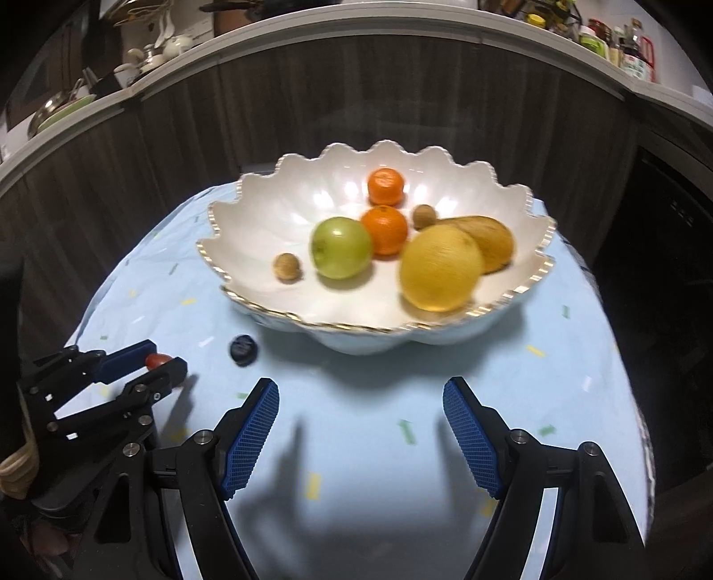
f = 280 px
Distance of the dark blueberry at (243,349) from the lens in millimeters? 174 millimetres
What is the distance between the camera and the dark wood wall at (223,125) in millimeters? 532 millimetres
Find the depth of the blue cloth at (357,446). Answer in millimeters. 139 millimetres
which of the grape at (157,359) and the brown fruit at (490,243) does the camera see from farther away the brown fruit
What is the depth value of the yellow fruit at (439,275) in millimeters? 155 millimetres
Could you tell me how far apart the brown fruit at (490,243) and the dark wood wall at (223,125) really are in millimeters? 710 millimetres
